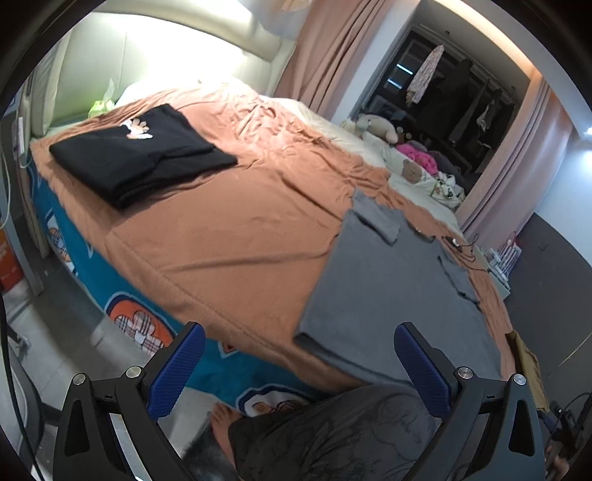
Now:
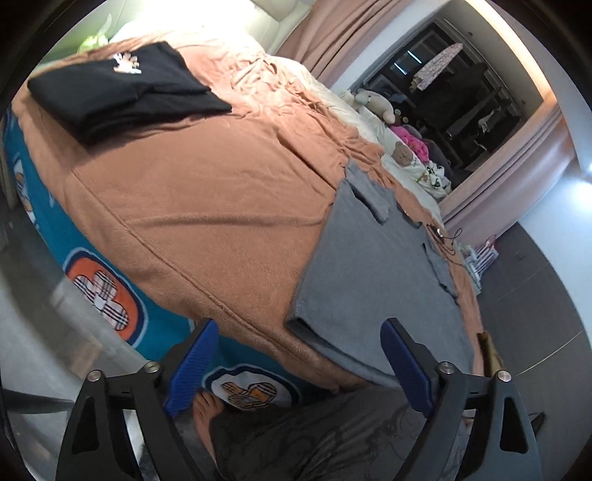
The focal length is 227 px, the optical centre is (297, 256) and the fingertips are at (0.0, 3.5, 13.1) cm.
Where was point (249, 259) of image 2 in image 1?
[261, 290]
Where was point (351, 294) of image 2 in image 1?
[356, 312]
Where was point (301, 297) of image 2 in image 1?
[306, 317]
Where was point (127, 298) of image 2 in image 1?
[164, 332]
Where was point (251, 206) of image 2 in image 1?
[262, 247]
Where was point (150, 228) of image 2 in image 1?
[180, 272]
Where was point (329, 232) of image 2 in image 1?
[334, 261]
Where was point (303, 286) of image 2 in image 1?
[308, 308]
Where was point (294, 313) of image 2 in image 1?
[299, 329]
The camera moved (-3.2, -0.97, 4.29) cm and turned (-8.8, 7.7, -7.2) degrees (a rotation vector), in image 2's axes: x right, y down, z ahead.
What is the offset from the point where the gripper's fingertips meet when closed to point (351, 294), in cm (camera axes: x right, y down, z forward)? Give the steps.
Same point in image 1: (356, 312)
Lens distortion: small
Without the rotation = (356, 312) rotated by (8.8, -7.7, 7.2) degrees = (318, 280)
Shift in x = 318 - 351 = -33 px
Pixels from centre = 318 - 297 = 21 px
Depth = (focal length * move right - pixels from centre * move ahead) / shift = (227 * (-3.2) - 21 * 4.29) / (-33) = (-726.4 - 90.09) / (-33) = -816.49 / (-33) = 24.7 cm
Right of the camera ≈ 6.1 cm
Down from the camera ≈ 4.3 cm
From the fingertips = (right, down, depth) - fingertips = (6.1, 4.3, 24.7) - (0.0, 3.5, 13.1) = (6.1, 0.8, 11.6) cm
Between the fingers? no
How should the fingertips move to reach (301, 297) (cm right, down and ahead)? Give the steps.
Same point in image 1: (306, 317)
Lens distortion: small
Without the rotation = (306, 317) rotated by (8.8, -7.7, 7.2) degrees = (270, 280)
Shift in x = 270 - 301 = -31 px
Pixels from centre = 270 - 297 = -27 px
Depth = (focal length * move right - pixels from centre * move ahead) / shift = (227 * (-3.2) - (-27) * 4.29) / (-31) = (-726.4 - (-115.83)) / (-31) = -610.57 / (-31) = 19.7 cm
Right of the camera = (x - centre x) * depth / focal length = (301 - 297) * 19.7 / 227 = 0.3 cm
Down from the camera = (y - centre y) * depth / focal length = (297 - 256) * 19.7 / 227 = 3.6 cm
From the fingertips = (right, down, depth) - fingertips = (0.3, 3.6, 19.7) - (0.0, 3.5, 13.1) = (0.3, 0.1, 6.6) cm
Between the fingers? no
